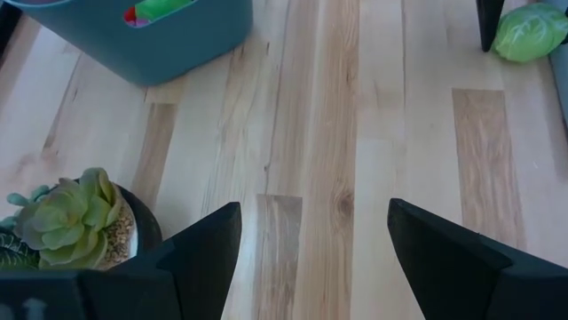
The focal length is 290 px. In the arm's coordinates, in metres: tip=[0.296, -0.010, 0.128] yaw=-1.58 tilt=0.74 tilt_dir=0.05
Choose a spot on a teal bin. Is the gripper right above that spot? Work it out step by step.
Teal bin: pixel (151, 52)
Where the gripper would land: (309, 249)
Error right in the image ≈ -0.132 m
Error up in the image ≈ 0.158 m
Image right, in the arm's axes = (cos(yaw), sin(yaw)) = (cos(-1.58), sin(-1.58)) = (-0.009, -1.000)
Image up, in the arm's axes = (-sin(yaw), cos(yaw)) = (1.000, -0.009)
Move = error right × image right + error up × image up = -0.132 × (-0.009, -1.000) + 0.158 × (1.000, -0.009) = (0.159, 0.131) m
Target = tip + move = (0.296, -0.010) + (0.159, 0.131) = (0.455, 0.121) m
Distance to move = √(0.159² + 0.131²) = 0.206 m
Lined up (within 0.02 m)? 0.206 ≥ 0.02, so no
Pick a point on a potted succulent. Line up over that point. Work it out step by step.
Potted succulent: pixel (74, 229)
Where the gripper would land: (309, 249)
Error right in the image ≈ -0.145 m
Error up in the image ≈ 0.005 m
Image right, in the arm's axes = (cos(yaw), sin(yaw)) = (cos(-1.58), sin(-1.58)) = (-0.009, -1.000)
Image up, in the arm's axes = (-sin(yaw), cos(yaw)) = (1.000, -0.009)
Move = error right × image right + error up × image up = -0.145 × (-0.009, -1.000) + 0.005 × (1.000, -0.009) = (0.006, 0.145) m
Target = tip + move = (0.296, -0.010) + (0.006, 0.145) = (0.302, 0.135) m
Distance to move = √(0.006² + 0.145²) = 0.145 m
Lined up before the move (within 0.02 m)? 0.145 ≥ 0.02, so no
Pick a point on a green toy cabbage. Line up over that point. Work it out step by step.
Green toy cabbage: pixel (533, 26)
Where the gripper would land: (309, 249)
Error right in the image ≈ 0.194 m
Error up in the image ≈ 0.175 m
Image right, in the arm's axes = (cos(yaw), sin(yaw)) = (cos(-1.58), sin(-1.58)) = (-0.009, -1.000)
Image up, in the arm's axes = (-sin(yaw), cos(yaw)) = (1.000, -0.009)
Move = error right × image right + error up × image up = 0.194 × (-0.009, -1.000) + 0.175 × (1.000, -0.009) = (0.173, -0.196) m
Target = tip + move = (0.296, -0.010) + (0.173, -0.196) = (0.469, -0.206) m
Distance to move = √(0.173² + (-0.196)²) = 0.261 m
Lined up before the move (within 0.02 m)? 0.261 ≥ 0.02, so no
